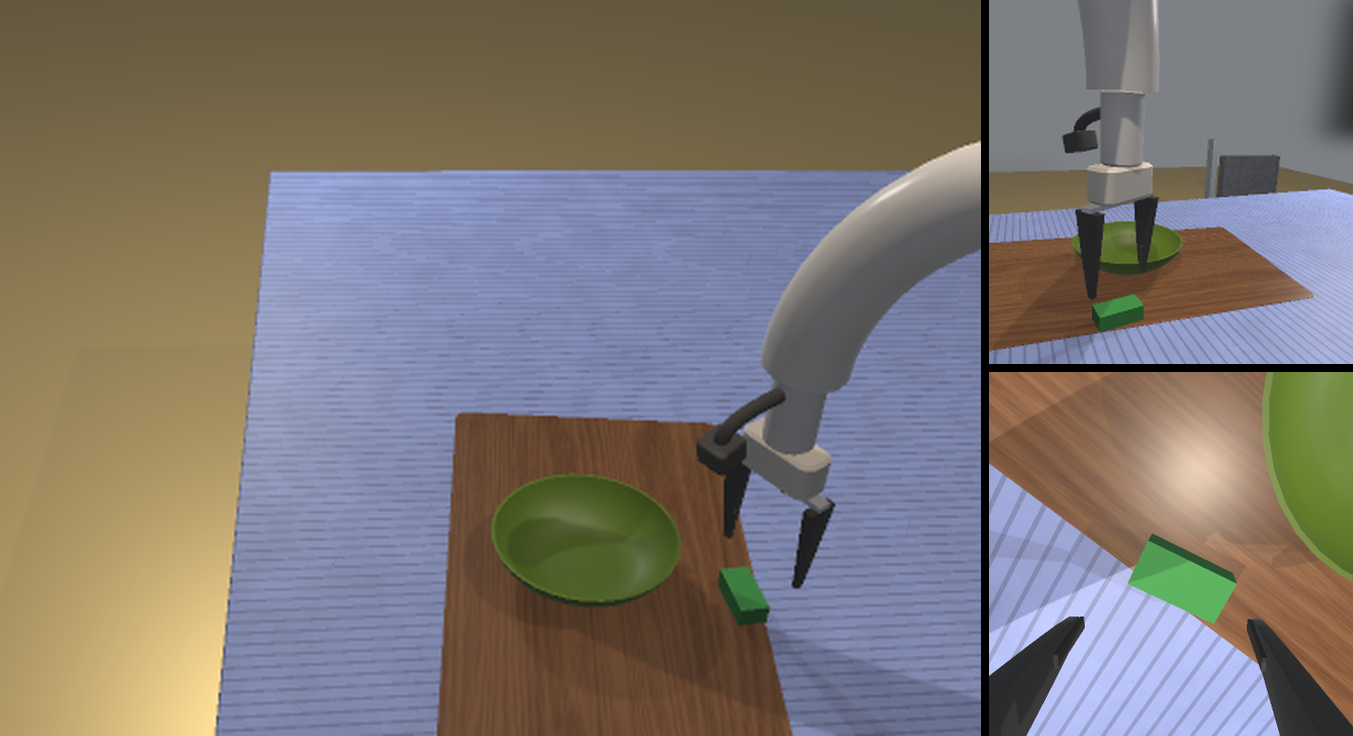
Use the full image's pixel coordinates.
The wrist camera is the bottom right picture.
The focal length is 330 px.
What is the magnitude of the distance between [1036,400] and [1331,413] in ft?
0.541

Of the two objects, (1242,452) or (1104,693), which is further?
(1104,693)

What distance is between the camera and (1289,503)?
0.163 m

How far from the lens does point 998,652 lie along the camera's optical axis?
238 millimetres

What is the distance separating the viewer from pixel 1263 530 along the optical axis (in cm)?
20.4

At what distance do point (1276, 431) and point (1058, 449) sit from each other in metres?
0.123

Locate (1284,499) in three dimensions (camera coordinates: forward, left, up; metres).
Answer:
(0.156, -0.054, 0.026)

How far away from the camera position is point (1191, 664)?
0.761 feet

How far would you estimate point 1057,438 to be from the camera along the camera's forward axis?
0.197 m

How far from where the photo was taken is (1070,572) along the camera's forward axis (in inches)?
8.63

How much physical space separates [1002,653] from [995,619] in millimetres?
25

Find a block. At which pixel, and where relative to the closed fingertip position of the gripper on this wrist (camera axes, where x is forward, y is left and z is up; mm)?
(1182,578), offset (32, -9, 19)

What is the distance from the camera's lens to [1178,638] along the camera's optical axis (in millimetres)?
227

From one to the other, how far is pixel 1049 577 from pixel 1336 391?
20.3cm

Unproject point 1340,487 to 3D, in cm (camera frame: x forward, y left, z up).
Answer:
(18.8, -9.8, 3.9)

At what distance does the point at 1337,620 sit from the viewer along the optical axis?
217 mm
